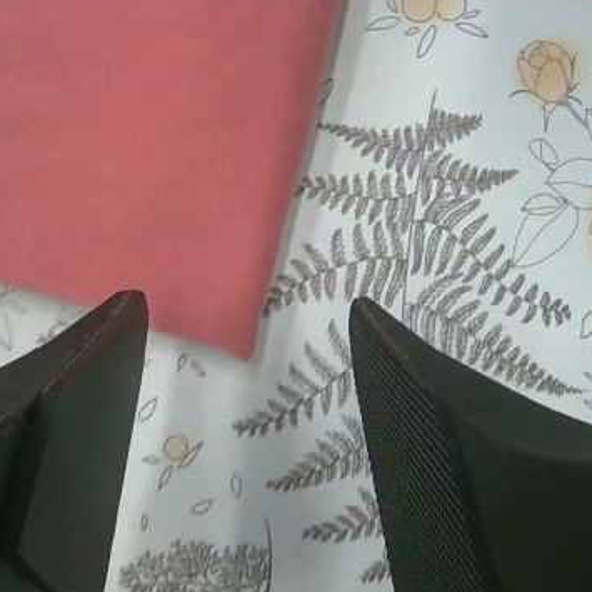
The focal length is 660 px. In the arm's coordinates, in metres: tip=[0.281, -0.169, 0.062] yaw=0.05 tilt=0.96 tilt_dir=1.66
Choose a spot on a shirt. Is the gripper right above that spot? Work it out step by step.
Shirt: pixel (29, 42)
Spot straight below the gripper: (252, 305)
Offset right in the picture ≈ -0.061 m
Offset up in the picture ≈ 0.073 m
Picture right, in the arm's axes = (cos(yaw), sin(yaw)) = (cos(0.05), sin(0.05)) = (0.999, 0.050)
Picture up, in the arm's axes = (-sin(yaw), cos(yaw)) = (-0.050, 0.999)
Move = offset right × picture right + offset up × picture up = -0.061 × (0.999, 0.050) + 0.073 × (-0.050, 0.999) = (-0.065, 0.070) m
New position = tip + move = (0.281, -0.169) + (-0.065, 0.070) = (0.216, -0.099) m
Length of the move = √((-0.065)² + 0.070²) = 0.096 m
Lined up (within 0.02 m)? 0.096 ≥ 0.02, so no
